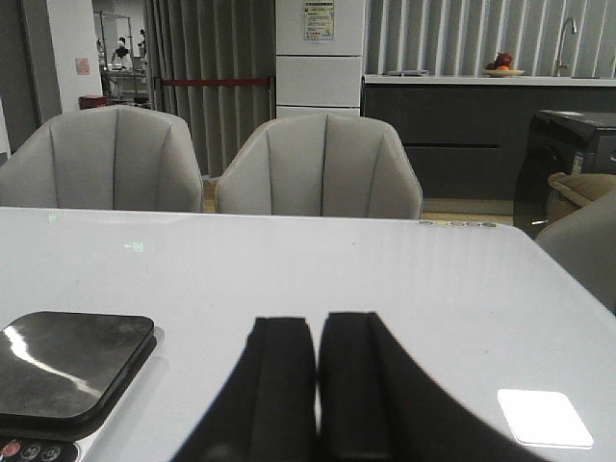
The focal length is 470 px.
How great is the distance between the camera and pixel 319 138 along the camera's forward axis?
1.185 meters

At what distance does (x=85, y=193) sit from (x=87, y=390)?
0.934 m

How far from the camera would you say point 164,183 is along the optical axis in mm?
1145

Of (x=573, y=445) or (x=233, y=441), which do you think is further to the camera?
(x=573, y=445)

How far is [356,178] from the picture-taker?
3.739 ft

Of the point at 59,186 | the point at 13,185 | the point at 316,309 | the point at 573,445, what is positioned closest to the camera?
the point at 573,445

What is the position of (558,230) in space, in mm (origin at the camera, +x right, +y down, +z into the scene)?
(398, 17, 751)

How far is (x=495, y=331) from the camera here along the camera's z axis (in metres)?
0.516

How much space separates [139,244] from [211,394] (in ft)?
1.311

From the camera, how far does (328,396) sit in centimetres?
9.4

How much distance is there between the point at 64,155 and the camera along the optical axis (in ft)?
3.845

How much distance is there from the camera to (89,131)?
119.2cm

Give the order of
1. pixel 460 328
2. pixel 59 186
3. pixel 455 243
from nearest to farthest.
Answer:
1. pixel 460 328
2. pixel 455 243
3. pixel 59 186

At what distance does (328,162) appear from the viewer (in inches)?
46.17

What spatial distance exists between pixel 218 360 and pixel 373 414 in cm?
39.6

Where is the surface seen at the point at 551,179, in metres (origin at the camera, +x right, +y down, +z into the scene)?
(0.824, -0.135, 1.601)

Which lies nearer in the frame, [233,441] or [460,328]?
[233,441]

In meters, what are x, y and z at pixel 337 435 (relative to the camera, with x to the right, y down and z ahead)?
(0.006, 0.037, 0.083)

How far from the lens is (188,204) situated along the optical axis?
3.584ft

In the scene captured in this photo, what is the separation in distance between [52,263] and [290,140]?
645mm

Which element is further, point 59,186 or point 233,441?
point 59,186

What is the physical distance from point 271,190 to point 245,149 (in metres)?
0.116

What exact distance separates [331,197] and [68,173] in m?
0.650
